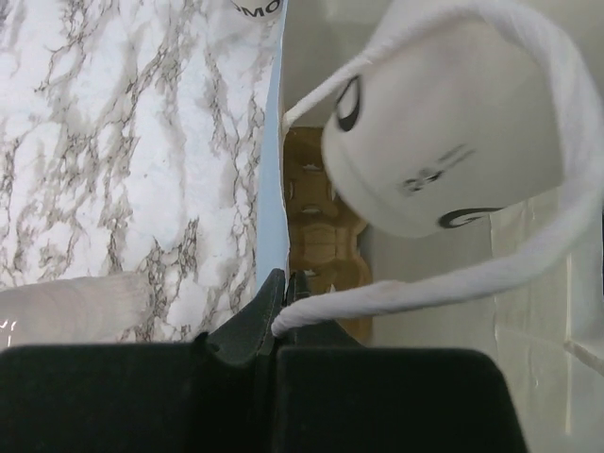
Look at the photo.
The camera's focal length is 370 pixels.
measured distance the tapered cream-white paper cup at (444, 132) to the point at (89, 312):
327 millimeters
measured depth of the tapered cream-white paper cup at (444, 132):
92 millimeters
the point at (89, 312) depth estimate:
315 millimeters
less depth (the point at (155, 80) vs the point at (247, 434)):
the point at (247, 434)
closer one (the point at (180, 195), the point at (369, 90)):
the point at (369, 90)
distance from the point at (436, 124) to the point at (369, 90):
23 millimeters
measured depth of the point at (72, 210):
441 millimeters
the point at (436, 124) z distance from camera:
92 millimeters
